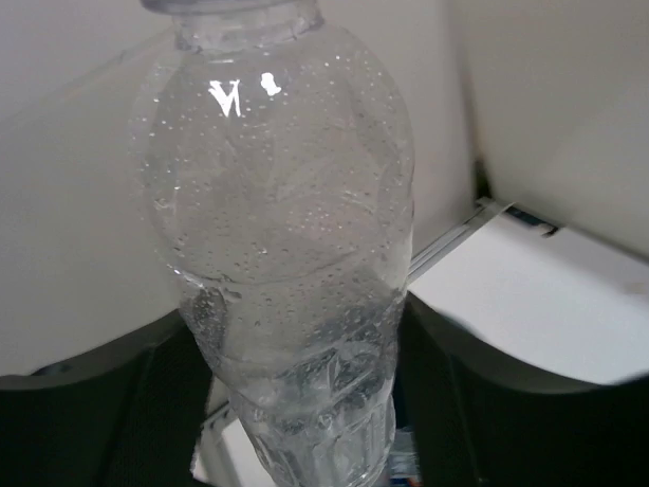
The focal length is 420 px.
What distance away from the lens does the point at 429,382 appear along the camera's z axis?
0.321 feet

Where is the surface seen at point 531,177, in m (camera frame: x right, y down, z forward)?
(0.368, -0.118, 0.732)

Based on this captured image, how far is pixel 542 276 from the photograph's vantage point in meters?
0.678

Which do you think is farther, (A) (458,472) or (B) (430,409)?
(B) (430,409)

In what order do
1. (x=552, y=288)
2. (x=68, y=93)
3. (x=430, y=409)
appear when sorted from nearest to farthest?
1. (x=430, y=409)
2. (x=68, y=93)
3. (x=552, y=288)

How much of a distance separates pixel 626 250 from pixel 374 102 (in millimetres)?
463

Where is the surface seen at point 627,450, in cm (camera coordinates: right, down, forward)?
(2.9, 2.0, 3.8)

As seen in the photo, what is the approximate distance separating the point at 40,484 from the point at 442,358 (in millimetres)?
73

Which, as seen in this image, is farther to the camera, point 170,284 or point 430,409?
point 170,284

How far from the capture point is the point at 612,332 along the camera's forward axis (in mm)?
574

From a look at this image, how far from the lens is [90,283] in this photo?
550 mm

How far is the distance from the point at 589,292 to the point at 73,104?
2.417 feet

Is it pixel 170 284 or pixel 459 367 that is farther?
pixel 170 284

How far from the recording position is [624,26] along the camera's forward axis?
0.458 metres

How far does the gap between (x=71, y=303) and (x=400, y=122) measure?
1.818 ft

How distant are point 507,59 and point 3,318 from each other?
779 mm

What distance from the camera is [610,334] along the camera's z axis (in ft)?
1.883

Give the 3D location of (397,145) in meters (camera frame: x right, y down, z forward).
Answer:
(0.122, -0.162, 0.687)

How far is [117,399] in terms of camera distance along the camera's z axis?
7.6 cm

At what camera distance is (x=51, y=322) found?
0.547 m

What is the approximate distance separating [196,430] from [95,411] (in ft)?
0.188

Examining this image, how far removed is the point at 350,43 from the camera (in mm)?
587

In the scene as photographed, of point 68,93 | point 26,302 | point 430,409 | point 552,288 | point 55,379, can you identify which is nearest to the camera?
point 55,379
